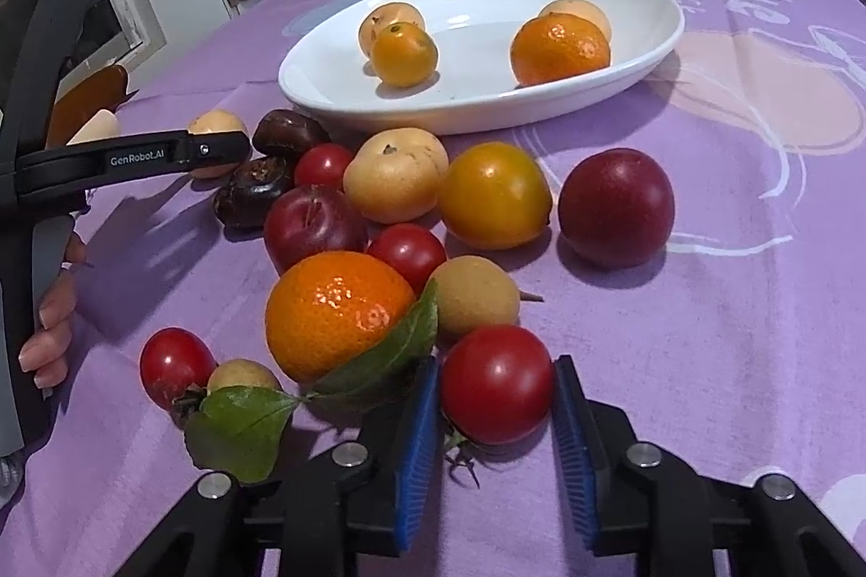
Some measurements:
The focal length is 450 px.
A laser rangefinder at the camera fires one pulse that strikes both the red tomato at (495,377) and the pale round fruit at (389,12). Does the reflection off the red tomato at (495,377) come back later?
No.
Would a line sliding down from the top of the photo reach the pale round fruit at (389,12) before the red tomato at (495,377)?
Yes.
